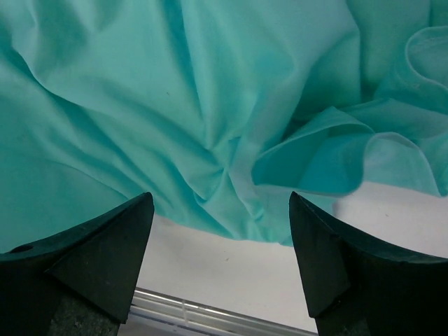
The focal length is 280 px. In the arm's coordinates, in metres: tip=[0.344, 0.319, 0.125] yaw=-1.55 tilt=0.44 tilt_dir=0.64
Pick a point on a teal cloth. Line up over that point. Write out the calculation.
Teal cloth: pixel (221, 108)
Where the gripper would land: (255, 131)
Offset right in the picture ~ -0.028 m
Offset up in the picture ~ 0.020 m
Picture right, in the arm's axes = (cos(yaw), sin(yaw)) = (cos(-1.55), sin(-1.55)) = (0.021, -1.000)
Picture up, in the arm's axes = (-sin(yaw), cos(yaw)) = (1.000, 0.021)
Move = offset right * picture right + offset up * picture up = -0.028 * (0.021, -1.000) + 0.020 * (1.000, 0.021) = (0.019, 0.028) m
Goal = tip + move = (0.344, 0.319) + (0.019, 0.028) = (0.363, 0.347) m
Length of the move = sqrt(0.019**2 + 0.028**2) = 0.034 m
Lined up already (within 0.02 m)? 0.034 >= 0.02, so no
